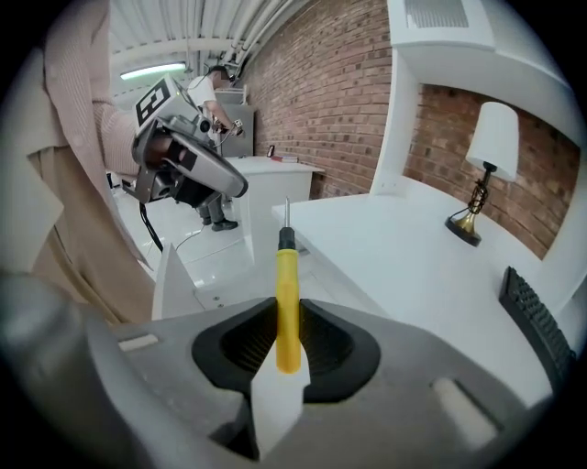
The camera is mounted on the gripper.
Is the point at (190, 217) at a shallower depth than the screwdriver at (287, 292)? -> no
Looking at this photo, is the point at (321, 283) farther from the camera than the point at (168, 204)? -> no
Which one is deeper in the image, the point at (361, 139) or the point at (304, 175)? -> the point at (304, 175)
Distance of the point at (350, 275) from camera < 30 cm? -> yes
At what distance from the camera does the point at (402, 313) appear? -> 9.9 cm
